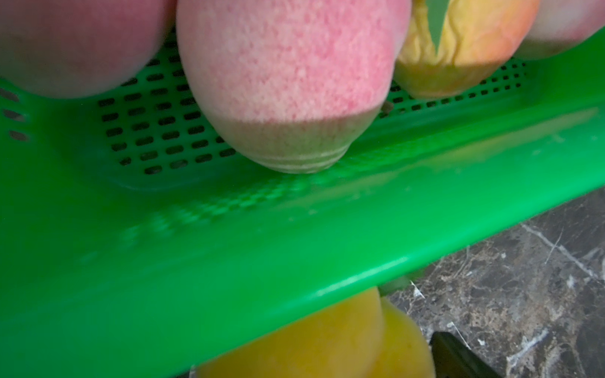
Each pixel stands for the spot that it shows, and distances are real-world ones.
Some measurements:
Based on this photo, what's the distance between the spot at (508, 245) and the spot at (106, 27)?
About 9.4 inches.

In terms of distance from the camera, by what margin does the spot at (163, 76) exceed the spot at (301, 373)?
About 2.6 inches.

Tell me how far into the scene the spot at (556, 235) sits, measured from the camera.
About 7.2 inches.

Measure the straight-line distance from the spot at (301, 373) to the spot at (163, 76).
About 5.2 inches.

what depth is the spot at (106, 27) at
About 3.1 inches.

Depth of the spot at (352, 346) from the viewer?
About 2.5 inches.

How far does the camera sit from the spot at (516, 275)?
About 6.7 inches.

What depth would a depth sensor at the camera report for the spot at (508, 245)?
About 6.7 inches.

